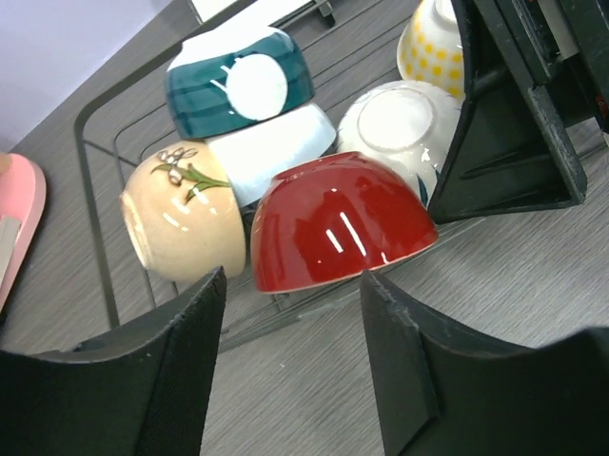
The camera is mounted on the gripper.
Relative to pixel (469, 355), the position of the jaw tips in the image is higher.
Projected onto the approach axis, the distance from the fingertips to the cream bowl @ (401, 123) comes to 149 mm.
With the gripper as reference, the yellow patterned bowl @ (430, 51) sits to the right.
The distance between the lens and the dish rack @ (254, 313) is 333 mm.
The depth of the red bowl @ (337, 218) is 198 mm.
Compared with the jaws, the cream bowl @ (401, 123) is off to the right.
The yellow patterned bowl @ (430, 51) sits 289 mm from the camera.
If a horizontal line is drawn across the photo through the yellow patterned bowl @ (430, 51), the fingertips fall below it.
